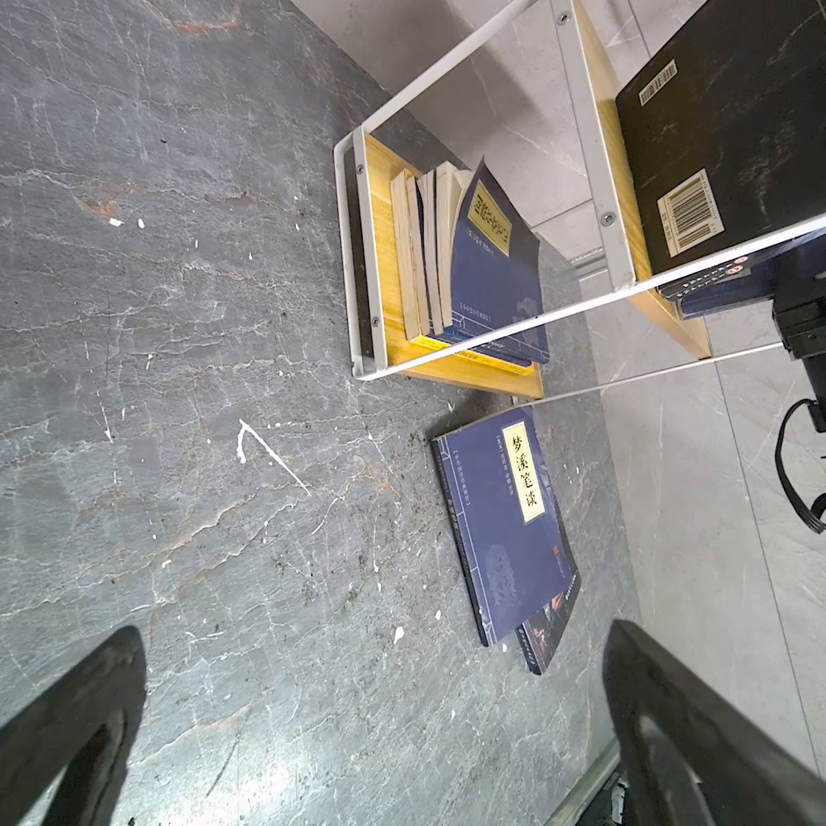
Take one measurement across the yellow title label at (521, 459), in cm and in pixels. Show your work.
True span ≈ 9.4 cm
Opposite edges: (512, 424), (536, 517)
Span in the image = sqrt((536 - 512)^2 + (517 - 424)^2) = 96 px
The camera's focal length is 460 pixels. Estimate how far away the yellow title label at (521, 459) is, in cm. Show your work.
Distance = focal length * true span / span in the image = 460 * 9.4 / 96 = 45.0 cm
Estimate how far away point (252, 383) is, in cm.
30.4
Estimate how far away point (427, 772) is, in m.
0.345
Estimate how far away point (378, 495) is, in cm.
36.9
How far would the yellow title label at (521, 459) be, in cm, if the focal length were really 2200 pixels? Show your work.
Distance = focal length * true span / span in the image = 2200 * 9.4 / 96 = 215.4 cm
